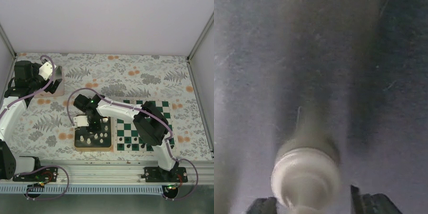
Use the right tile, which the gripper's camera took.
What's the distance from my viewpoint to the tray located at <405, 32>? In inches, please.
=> 3.8
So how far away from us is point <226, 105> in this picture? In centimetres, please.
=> 10.4
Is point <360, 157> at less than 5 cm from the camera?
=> no
